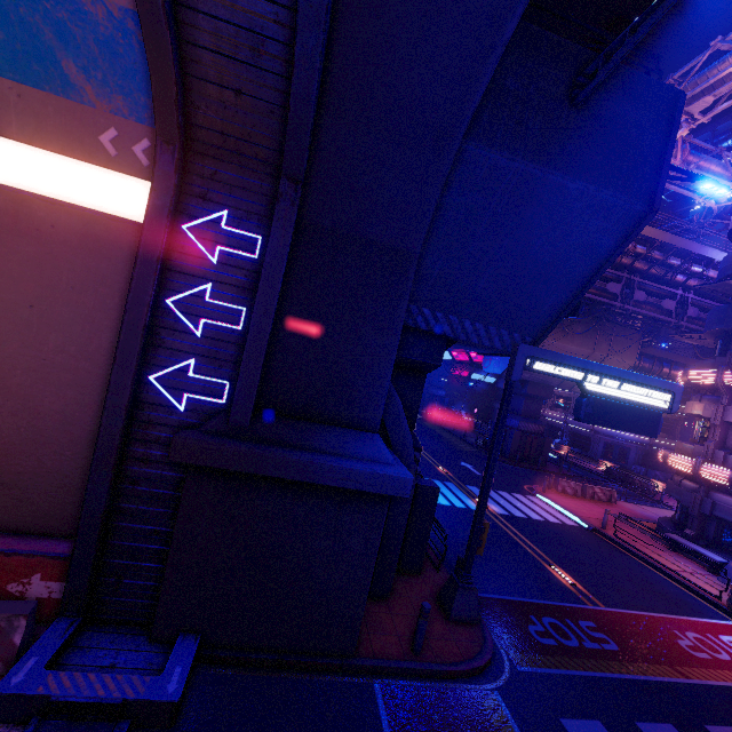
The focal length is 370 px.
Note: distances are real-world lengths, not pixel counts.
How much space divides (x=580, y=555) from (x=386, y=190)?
55.5 ft

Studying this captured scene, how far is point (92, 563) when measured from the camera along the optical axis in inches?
260

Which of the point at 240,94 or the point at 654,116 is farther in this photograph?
the point at 654,116

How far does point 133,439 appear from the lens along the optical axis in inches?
268

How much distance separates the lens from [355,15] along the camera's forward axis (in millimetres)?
5270

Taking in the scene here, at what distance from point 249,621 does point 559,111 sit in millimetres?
12042

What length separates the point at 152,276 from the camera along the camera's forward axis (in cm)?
651

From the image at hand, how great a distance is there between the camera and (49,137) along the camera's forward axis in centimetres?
637

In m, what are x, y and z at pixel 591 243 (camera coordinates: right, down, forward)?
(5.44, -2.96, 8.82)

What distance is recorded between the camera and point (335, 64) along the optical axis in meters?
5.77

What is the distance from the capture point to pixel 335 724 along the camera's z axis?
6203 mm

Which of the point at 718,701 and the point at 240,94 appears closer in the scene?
the point at 240,94

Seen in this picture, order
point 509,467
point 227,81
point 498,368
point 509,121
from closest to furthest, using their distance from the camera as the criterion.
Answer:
1. point 227,81
2. point 509,121
3. point 509,467
4. point 498,368

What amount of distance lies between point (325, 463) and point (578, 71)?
9614mm

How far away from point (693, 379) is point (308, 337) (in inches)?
884

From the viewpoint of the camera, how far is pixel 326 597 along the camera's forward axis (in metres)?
7.25

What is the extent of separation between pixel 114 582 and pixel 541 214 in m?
11.6

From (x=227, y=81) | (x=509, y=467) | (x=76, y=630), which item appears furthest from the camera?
(x=509, y=467)

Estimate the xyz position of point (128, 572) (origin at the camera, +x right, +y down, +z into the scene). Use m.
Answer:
(-4.48, 3.90, 6.91)

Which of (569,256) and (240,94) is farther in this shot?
(569,256)

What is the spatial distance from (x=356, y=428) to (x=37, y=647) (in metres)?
6.28

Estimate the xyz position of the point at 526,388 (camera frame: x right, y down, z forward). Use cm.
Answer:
(1486, 206, 3384)

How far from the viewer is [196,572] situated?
6789 millimetres
